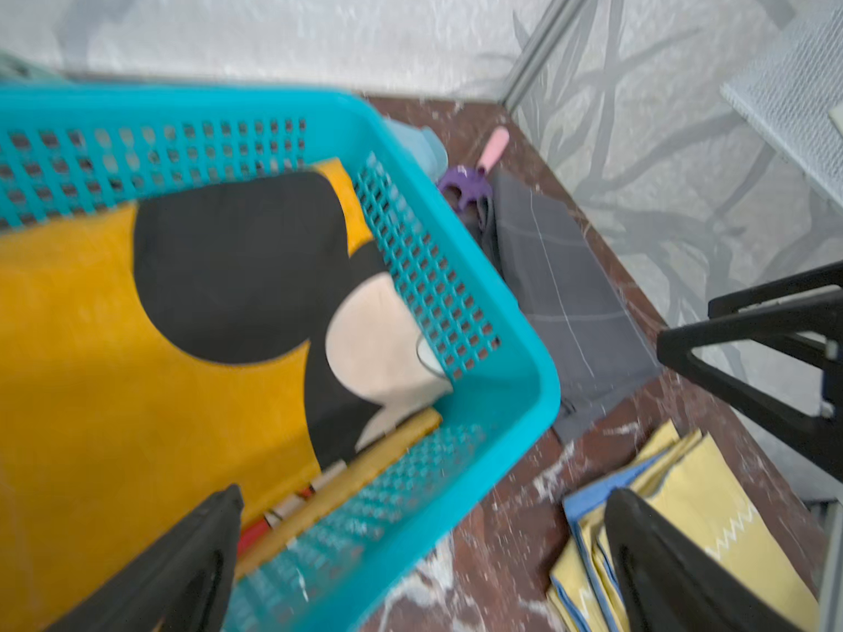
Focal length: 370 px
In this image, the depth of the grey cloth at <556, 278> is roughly 16.9in.
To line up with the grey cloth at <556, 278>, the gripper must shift right.
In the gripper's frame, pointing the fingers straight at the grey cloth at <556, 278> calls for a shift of 6.2in right and 3.4in down.
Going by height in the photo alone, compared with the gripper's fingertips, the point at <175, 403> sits higher.
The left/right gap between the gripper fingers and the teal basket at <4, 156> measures 7.8in left.
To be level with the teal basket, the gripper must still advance 4.9in.
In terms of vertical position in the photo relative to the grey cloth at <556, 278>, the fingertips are further down.
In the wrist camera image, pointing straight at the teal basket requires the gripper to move up.
